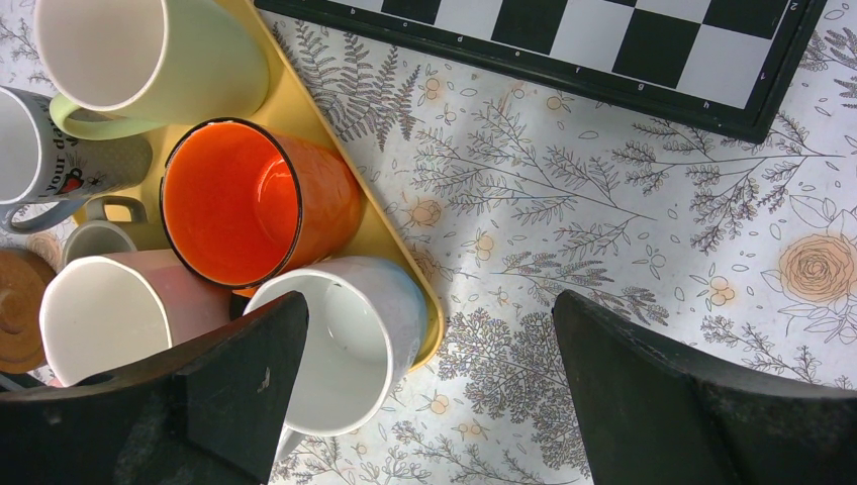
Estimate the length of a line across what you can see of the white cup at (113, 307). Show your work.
Real size ≈ 8.4 cm
Opposite edges: (42, 333), (195, 278)
Size in pixels = sqrt((195 - 42)^2 + (333 - 278)^2) = 163 px
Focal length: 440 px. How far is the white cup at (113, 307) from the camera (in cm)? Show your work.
Depth = focal length * real size / size in pixels = 440 * 8.4 / 163 = 22.7 cm
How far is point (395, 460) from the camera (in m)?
0.319
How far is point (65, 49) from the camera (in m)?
0.226
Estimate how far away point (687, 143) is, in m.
0.256
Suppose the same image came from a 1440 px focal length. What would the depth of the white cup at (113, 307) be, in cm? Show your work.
Depth = focal length * real size / size in pixels = 1440 * 8.4 / 163 = 74.2 cm
